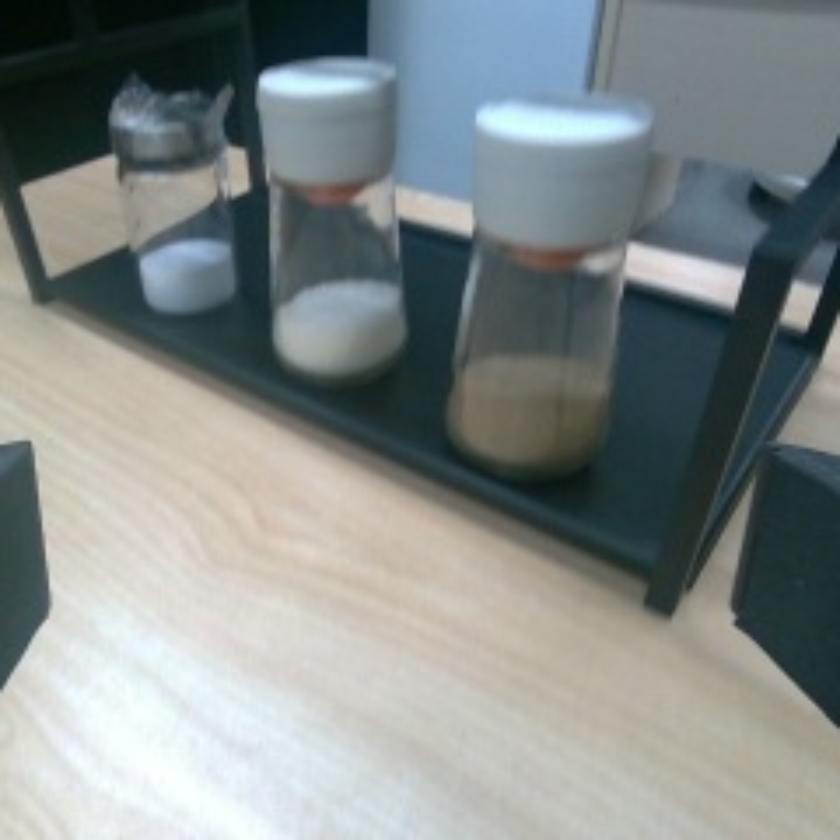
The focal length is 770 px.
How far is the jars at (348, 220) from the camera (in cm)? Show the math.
Physical size ≈ 5.5 cm
Edges: (269, 224), (398, 219)
Size in the image = √((398 − 269)² + (224 − 219)²) = 129 px
Distance from the camera = focal length × physical size / size in the image = 770 × 5.5 / 129 = 32.8 cm
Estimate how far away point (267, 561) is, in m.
0.275
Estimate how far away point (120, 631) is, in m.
0.255
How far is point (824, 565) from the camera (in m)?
0.081
